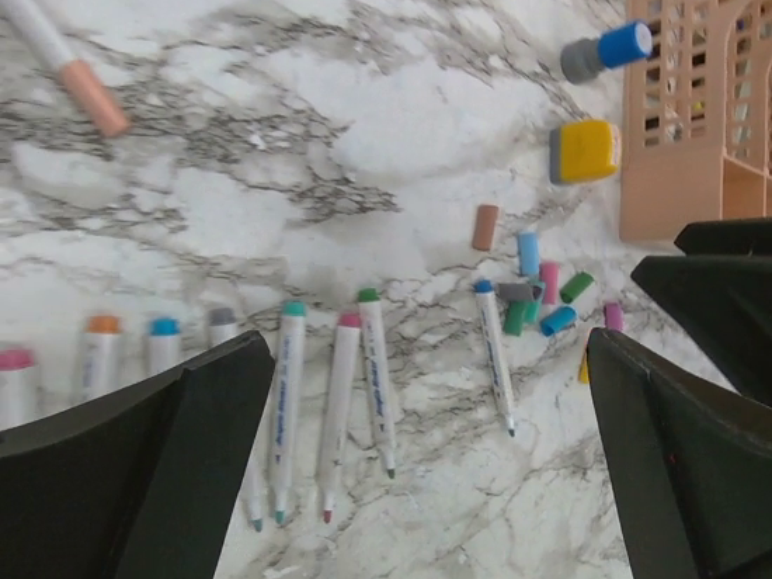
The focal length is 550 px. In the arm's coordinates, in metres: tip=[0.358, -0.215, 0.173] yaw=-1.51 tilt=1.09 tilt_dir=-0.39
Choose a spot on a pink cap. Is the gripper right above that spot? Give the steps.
Pink cap: pixel (351, 318)
Spot straight below the gripper: (233, 323)
Gap right in the picture ≈ 0.061 m
Gap up in the picture ≈ 0.001 m
Picture right, in the arm's axes = (cos(yaw), sin(yaw)) = (cos(-1.51), sin(-1.51)) = (0.061, -0.998)
Picture up, in the arm's axes = (-sin(yaw), cos(yaw)) = (0.998, 0.061)
Move = gap right × picture right + gap up × picture up = 0.061 × (0.061, -0.998) + 0.001 × (0.998, 0.061) = (0.005, -0.061) m
New position = tip + move = (0.358, -0.215) + (0.005, -0.061) = (0.363, -0.276) m
Length of the move = √(0.005² + (-0.061)²) = 0.061 m
Lined up (within 0.02 m)? 0.061 ≥ 0.02, so no
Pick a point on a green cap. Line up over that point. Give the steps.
Green cap: pixel (295, 308)
Spot straight below the gripper: (233, 323)
Gap right in the picture ≈ 0.027 m
Gap up in the picture ≈ 0.007 m
Picture right, in the arm's axes = (cos(yaw), sin(yaw)) = (cos(-1.51), sin(-1.51)) = (0.061, -0.998)
Picture up, in the arm's axes = (-sin(yaw), cos(yaw)) = (0.998, 0.061)
Move = gap right × picture right + gap up × picture up = 0.027 × (0.061, -0.998) + 0.007 × (0.998, 0.061) = (0.009, -0.027) m
New position = tip + move = (0.358, -0.215) + (0.009, -0.027) = (0.367, -0.242) m
Length of the move = √(0.009² + (-0.027)²) = 0.028 m
Lined up before moving (within 0.02 m)? 0.028 ≥ 0.02, so no
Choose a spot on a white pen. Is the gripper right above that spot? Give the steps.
White pen: pixel (484, 293)
Spot straight below the gripper: (233, 323)
Gap right in the picture ≈ 0.163 m
Gap up in the picture ≈ 0.015 m
Picture right, in the arm's axes = (cos(yaw), sin(yaw)) = (cos(-1.51), sin(-1.51)) = (0.061, -0.998)
Picture up, in the arm's axes = (-sin(yaw), cos(yaw)) = (0.998, 0.061)
Move = gap right × picture right + gap up × picture up = 0.163 × (0.061, -0.998) + 0.015 × (0.998, 0.061) = (0.025, -0.162) m
New position = tip + move = (0.358, -0.215) + (0.025, -0.162) = (0.383, -0.377) m
Length of the move = √(0.025² + (-0.162)²) = 0.164 m
Lined up (within 0.02 m)? 0.164 ≥ 0.02, so no
